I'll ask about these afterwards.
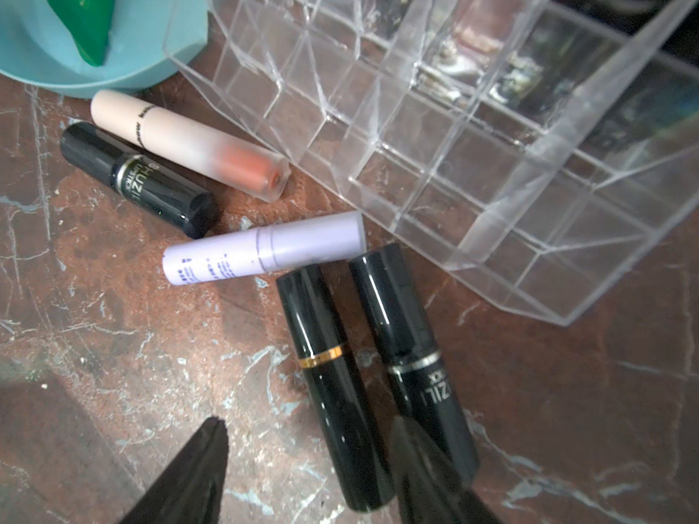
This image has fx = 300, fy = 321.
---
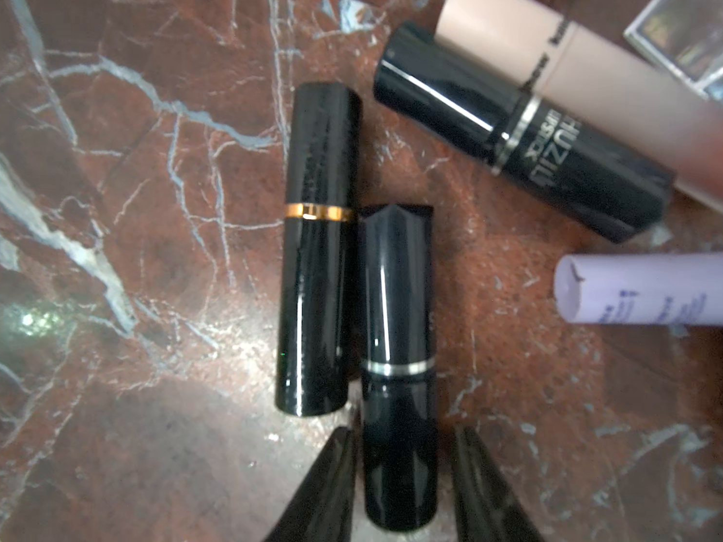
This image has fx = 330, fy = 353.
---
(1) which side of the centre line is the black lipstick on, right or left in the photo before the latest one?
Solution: left
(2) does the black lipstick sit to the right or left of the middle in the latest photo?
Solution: right
